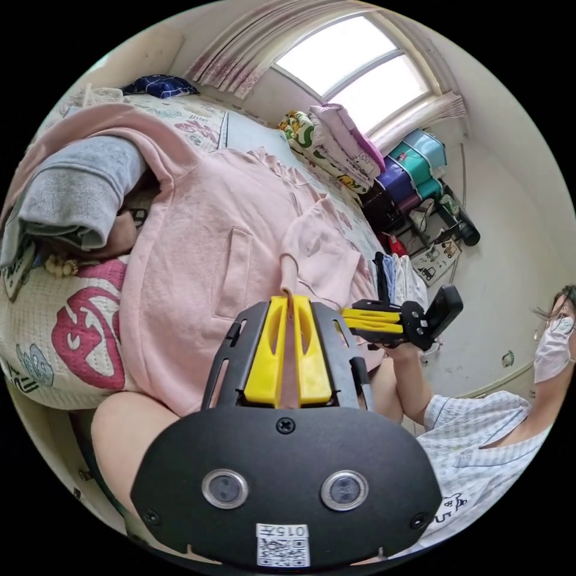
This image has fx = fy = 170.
The distance between the camera and the spot at (165, 257) comes out to 20.5 centimetres.
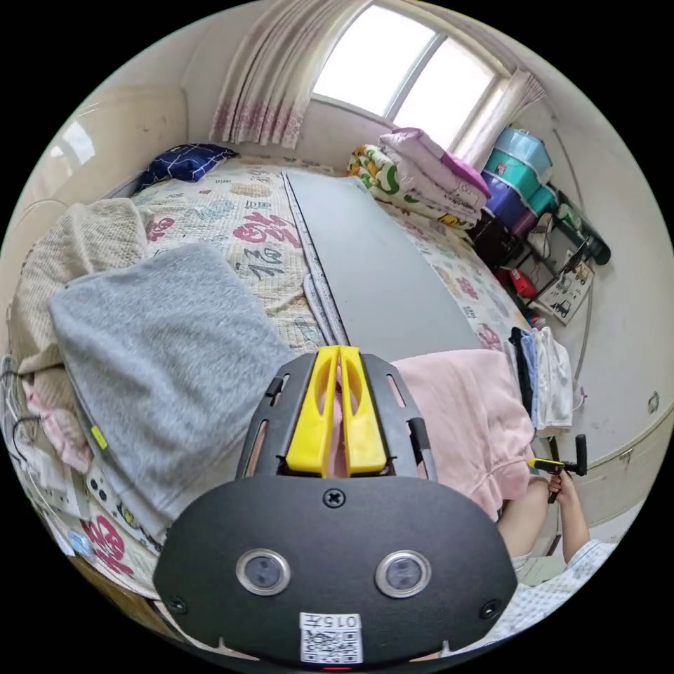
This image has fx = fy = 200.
The distance between the camera and the spot at (260, 182) comes out to 76.1 centimetres.
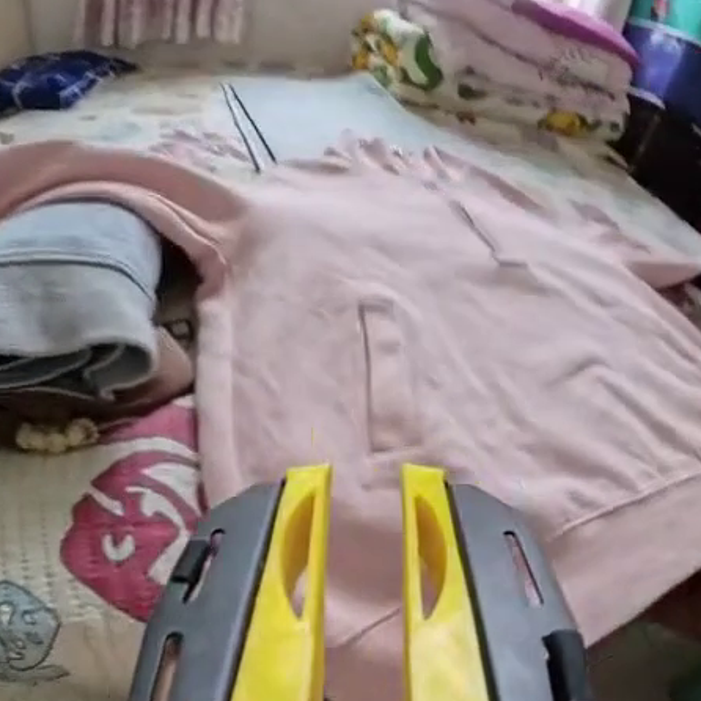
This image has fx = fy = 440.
The distance between the camera and the spot at (395, 206) comes out to 66.8 centimetres.
